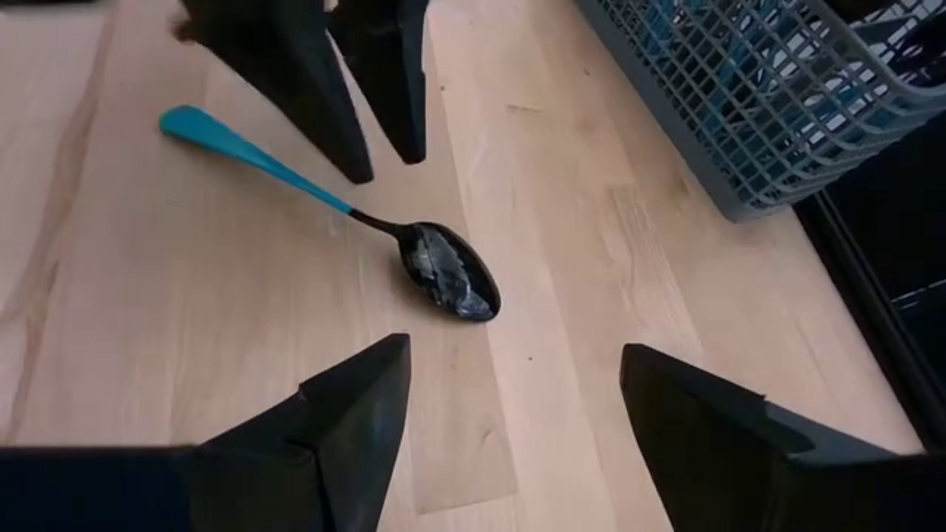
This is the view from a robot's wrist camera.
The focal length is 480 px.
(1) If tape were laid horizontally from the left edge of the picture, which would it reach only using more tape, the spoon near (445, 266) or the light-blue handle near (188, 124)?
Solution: the spoon
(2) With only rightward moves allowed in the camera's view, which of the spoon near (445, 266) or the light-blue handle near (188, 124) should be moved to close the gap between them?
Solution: the light-blue handle
